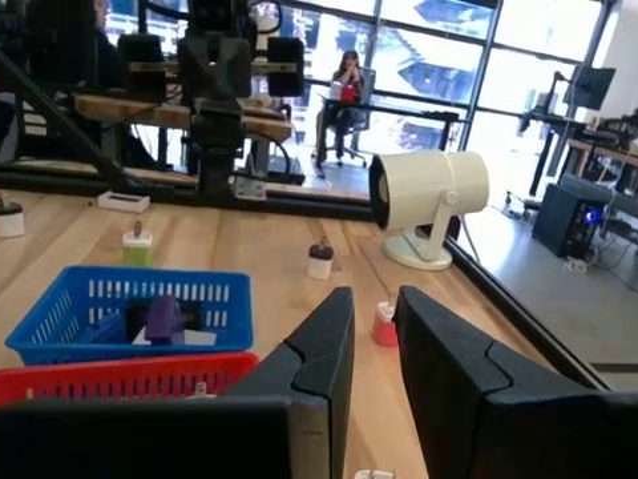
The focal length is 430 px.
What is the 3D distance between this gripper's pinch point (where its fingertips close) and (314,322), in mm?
30

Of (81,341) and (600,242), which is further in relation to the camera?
(600,242)

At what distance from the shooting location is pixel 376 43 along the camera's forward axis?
4004mm

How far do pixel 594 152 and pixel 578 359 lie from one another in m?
3.449

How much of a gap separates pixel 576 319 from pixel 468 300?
7.359ft

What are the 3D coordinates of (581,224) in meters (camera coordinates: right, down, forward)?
(1.918, -0.112, 3.044)

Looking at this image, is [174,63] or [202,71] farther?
[174,63]

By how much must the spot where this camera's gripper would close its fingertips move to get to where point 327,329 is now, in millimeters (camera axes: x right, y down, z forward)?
(-15, -1, -29)

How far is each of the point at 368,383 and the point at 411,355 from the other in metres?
0.304

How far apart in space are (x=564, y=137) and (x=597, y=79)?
0.500 metres

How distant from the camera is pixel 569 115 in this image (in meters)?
3.458

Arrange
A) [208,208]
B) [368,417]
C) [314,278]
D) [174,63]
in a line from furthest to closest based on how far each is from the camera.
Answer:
[208,208]
[314,278]
[174,63]
[368,417]

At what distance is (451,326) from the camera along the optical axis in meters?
0.080

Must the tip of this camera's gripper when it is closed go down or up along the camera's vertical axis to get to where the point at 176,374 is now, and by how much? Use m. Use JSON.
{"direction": "down", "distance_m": 0.071}

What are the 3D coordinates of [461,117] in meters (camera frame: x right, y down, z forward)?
(1.432, -1.217, 4.240)

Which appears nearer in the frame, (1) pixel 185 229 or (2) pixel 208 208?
(1) pixel 185 229

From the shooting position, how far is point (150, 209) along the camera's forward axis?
26.51 inches

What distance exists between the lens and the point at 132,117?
1.580 meters

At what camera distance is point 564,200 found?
3123 millimetres

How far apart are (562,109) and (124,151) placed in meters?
3.393

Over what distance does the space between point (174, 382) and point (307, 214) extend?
487 millimetres

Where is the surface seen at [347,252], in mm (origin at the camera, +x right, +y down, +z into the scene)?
(42, 18, 629)

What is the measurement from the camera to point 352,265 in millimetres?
592

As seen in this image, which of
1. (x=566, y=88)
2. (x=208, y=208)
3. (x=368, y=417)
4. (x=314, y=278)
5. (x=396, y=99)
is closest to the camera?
(x=368, y=417)

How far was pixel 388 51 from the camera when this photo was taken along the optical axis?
4.029 m

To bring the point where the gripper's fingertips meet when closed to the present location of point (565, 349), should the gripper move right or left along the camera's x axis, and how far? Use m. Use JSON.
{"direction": "right", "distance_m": 0.243}

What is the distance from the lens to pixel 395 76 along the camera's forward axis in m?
4.103
